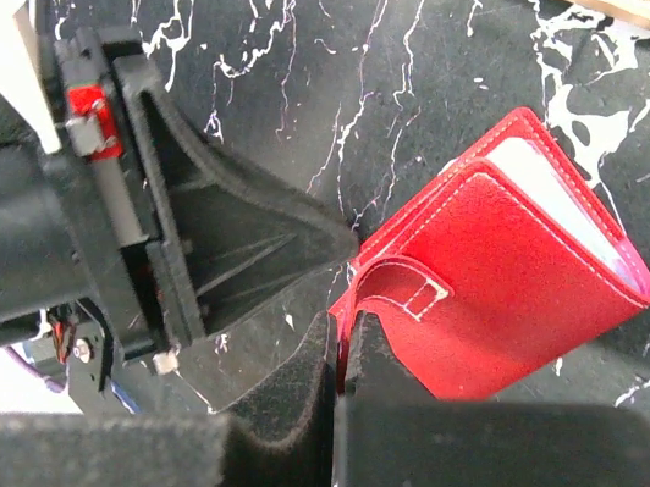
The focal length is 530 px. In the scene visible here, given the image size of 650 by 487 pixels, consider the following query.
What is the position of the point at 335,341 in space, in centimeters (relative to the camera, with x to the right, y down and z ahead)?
(0.3, 2.2, 11.8)

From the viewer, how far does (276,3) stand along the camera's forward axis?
0.826 feet

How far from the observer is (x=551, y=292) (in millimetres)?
158

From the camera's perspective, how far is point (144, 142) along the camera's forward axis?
15.4 cm

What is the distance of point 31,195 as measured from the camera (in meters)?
0.16

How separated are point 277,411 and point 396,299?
104mm

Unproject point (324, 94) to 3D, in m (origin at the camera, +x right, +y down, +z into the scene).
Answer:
(0.000, -0.067, 0.242)

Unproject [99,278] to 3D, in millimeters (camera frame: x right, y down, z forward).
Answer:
(-66, 11, 163)

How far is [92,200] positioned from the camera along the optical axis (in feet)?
0.49

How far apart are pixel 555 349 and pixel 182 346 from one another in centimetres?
12.9

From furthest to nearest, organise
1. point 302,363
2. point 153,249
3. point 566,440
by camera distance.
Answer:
point 153,249 → point 302,363 → point 566,440

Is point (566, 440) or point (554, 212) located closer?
point (566, 440)

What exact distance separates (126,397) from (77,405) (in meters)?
0.09

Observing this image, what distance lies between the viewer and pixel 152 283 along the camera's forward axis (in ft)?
0.59

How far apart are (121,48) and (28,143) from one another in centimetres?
3.9

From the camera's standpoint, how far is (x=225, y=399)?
0.34 meters

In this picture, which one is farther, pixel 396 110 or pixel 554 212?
pixel 396 110

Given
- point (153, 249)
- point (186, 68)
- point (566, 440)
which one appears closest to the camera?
point (566, 440)

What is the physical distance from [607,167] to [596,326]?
5.3 centimetres

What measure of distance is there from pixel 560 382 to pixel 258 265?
4.89 inches

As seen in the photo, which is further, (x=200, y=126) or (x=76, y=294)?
(x=200, y=126)

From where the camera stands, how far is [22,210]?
6.21 inches

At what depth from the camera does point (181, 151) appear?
166 millimetres
